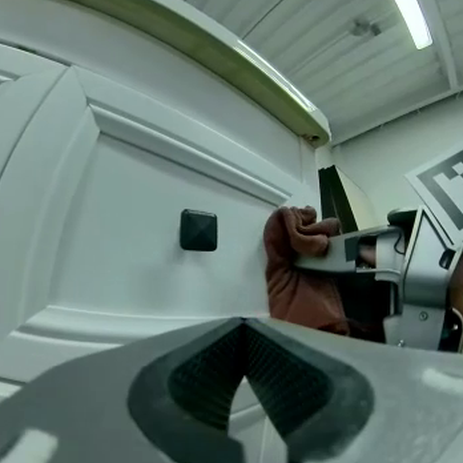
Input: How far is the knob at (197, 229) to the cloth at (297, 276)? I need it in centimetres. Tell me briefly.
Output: The knob at (197, 229) and the cloth at (297, 276) are 10.9 cm apart.
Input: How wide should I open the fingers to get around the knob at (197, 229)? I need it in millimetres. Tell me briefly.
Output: The span of the knob at (197, 229) from edge to edge is 29 mm.
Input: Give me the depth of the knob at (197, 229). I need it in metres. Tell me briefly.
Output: Measured from the camera, the knob at (197, 229) is 0.148 m away.
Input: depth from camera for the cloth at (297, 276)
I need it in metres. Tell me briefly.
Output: Measured from the camera, the cloth at (297, 276) is 0.189 m away.
